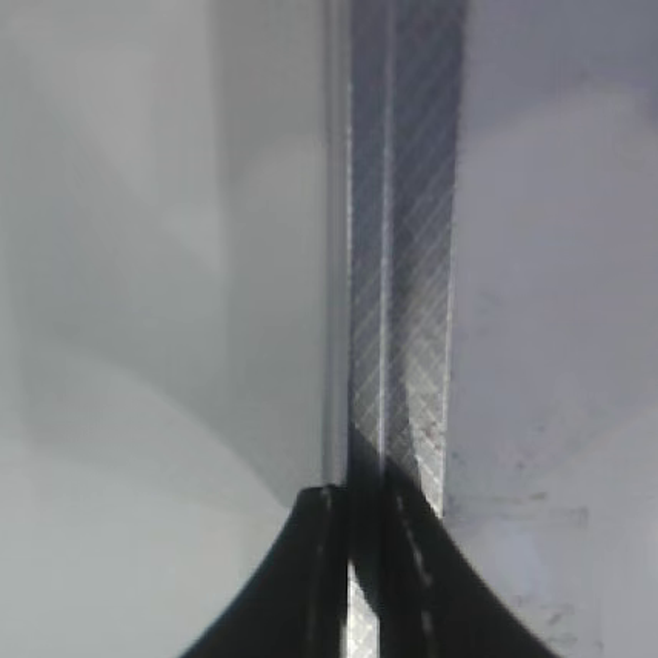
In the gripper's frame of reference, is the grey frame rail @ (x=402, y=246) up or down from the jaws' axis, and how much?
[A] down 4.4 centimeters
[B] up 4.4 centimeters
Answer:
B
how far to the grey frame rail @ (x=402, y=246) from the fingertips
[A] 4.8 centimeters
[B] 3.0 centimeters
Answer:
A
